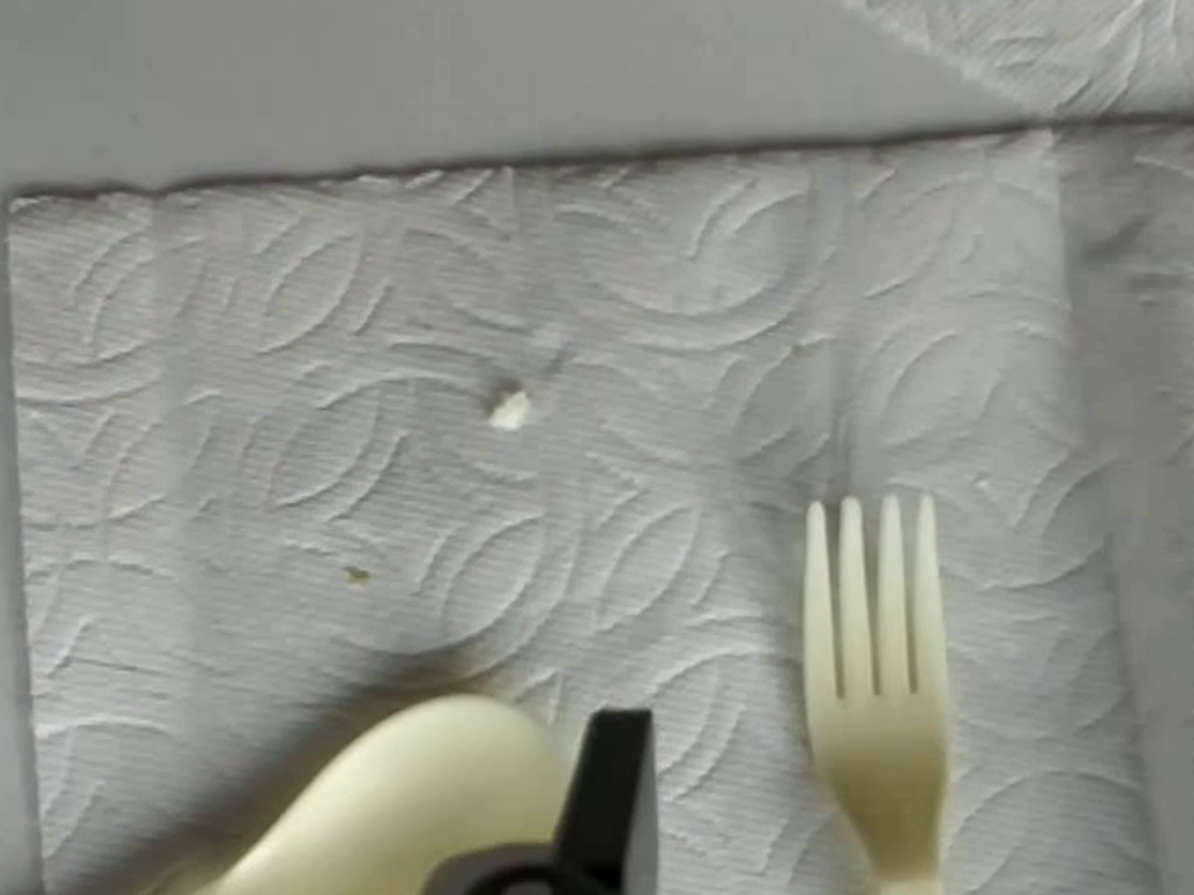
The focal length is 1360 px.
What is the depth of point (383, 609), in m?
0.222
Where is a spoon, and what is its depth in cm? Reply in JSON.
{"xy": [442, 782], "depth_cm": 21.3}
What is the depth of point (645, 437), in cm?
22.9
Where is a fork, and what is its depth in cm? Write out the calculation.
Location: (873, 671)
Endpoints: (831, 787), (946, 780)
Apparent size = sqrt((946 - 831)^2 + (787 - 780)^2) = 115 px
Physical size ≈ 1.9 cm
Distance from the camera = focal length * physical size / apparent size = 1360 * 1.9 / 115 = 22.5 cm
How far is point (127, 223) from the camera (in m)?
0.226
